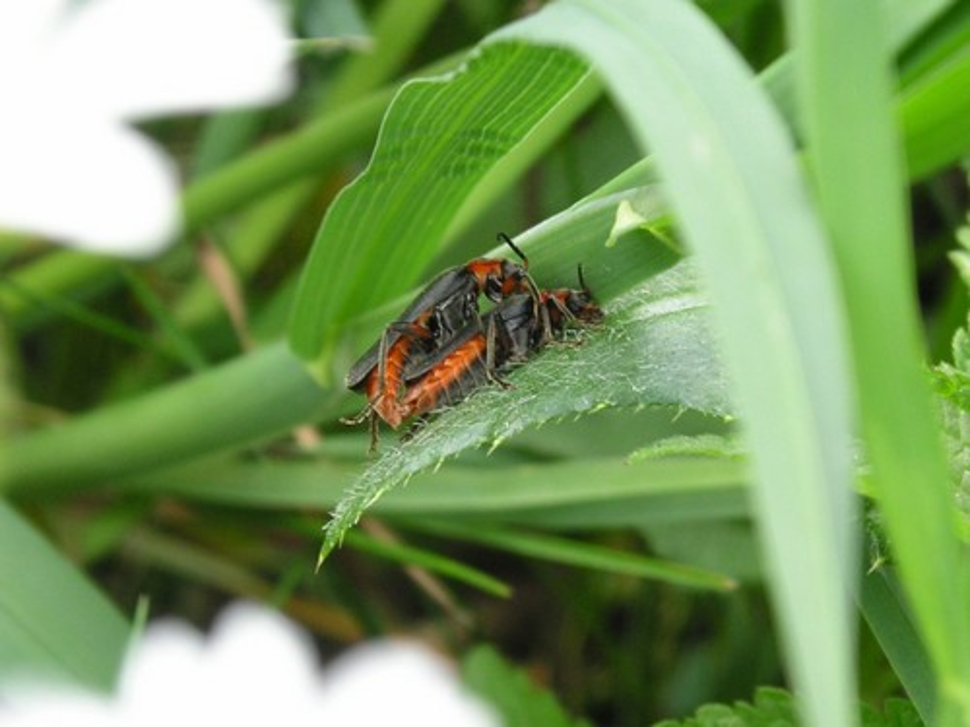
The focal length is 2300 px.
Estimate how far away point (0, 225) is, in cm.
17.8
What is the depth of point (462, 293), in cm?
13.3
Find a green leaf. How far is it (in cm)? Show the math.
Pixel: (569, 384)
Edges: (328, 524), (705, 322)
Span in pixels = √((705 − 328)² + (524 − 322)²) = 428 px
Physical span ≈ 2.3 cm
Depth = focal length × physical span ÷ span in pixels = 2300 × 2.3 ÷ 428 = 12.4 cm
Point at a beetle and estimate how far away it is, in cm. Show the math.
Pixel: (433, 326)
Edges: (346, 421), (518, 249)
Span in pixels = √((518 − 346)² + (421 − 249)²) = 243 px
Physical span ≈ 1.4 cm
Depth = focal length × physical span ÷ span in pixels = 2300 × 1.4 ÷ 243 = 13.3 cm
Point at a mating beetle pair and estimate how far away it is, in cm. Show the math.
Pixel: (460, 338)
Edges: (346, 421), (581, 270)
Span in pixels = √((581 − 346)² + (421 − 270)²) = 279 px
Physical span ≈ 1.6 cm
Depth = focal length × physical span ÷ span in pixels = 2300 × 1.6 ÷ 279 = 13.2 cm
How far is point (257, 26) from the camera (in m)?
0.161
